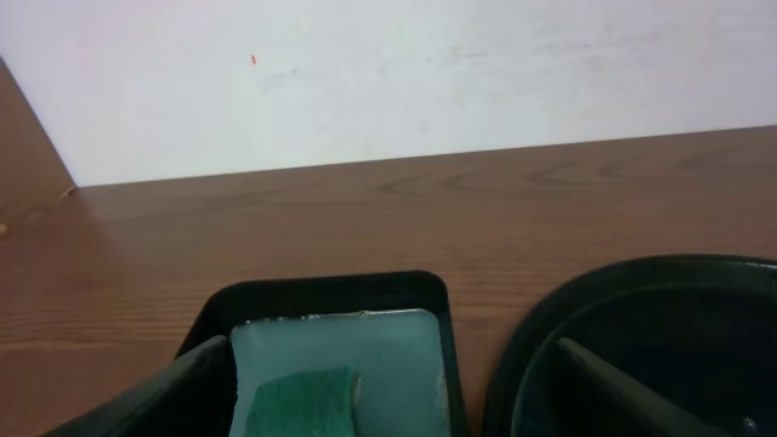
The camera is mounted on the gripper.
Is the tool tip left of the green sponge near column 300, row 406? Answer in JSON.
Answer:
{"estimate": false}
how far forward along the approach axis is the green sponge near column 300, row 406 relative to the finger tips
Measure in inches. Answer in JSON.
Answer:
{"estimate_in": 3.6}
